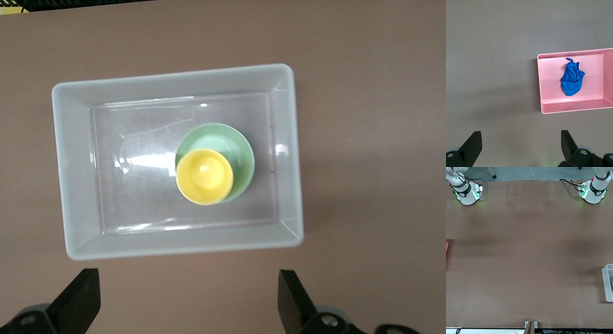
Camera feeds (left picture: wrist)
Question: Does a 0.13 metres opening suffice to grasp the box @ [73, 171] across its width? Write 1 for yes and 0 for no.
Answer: 0

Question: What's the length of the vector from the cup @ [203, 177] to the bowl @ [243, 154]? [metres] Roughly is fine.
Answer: 0.09

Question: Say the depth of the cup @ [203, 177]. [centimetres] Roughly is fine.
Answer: 41

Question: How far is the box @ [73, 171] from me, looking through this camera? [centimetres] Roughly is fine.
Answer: 44

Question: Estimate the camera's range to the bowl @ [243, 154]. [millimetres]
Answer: 472

